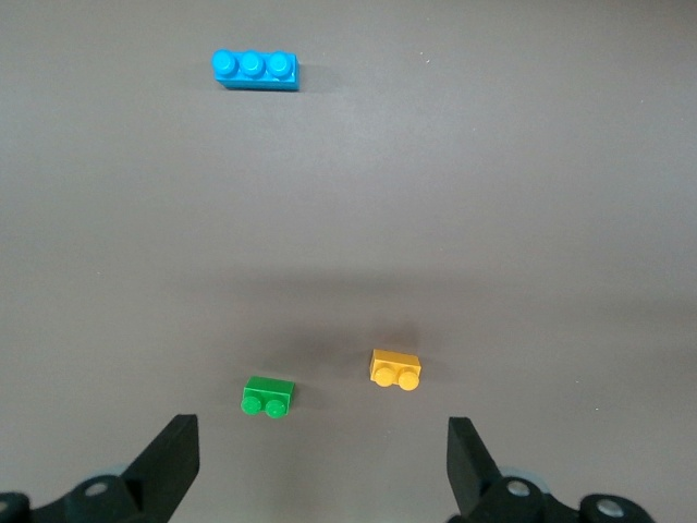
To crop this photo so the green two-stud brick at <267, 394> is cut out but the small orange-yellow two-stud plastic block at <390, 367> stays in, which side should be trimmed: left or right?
Left

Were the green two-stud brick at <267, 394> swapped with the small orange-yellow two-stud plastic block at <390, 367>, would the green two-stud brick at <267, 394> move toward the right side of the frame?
Yes

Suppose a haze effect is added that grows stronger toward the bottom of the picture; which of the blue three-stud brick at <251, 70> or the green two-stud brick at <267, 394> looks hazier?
The green two-stud brick

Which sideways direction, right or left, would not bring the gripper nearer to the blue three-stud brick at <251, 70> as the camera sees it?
Right

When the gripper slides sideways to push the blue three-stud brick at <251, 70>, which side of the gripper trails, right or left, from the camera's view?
Right

